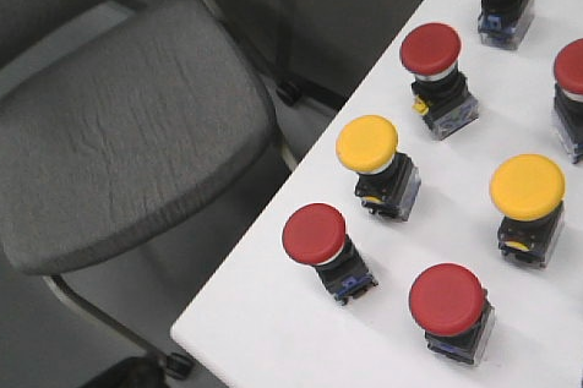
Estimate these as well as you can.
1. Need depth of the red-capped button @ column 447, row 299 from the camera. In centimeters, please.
The camera is 30.3 centimeters from the red-capped button @ column 447, row 299.
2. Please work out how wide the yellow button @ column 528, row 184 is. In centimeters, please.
Somewhere near 3.7 centimeters.
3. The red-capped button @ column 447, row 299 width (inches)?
I'd put it at 1.5 inches.
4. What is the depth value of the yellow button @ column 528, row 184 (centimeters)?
Its depth is about 31.5 centimeters.
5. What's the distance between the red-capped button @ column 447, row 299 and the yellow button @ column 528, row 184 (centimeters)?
About 7.5 centimeters apart.
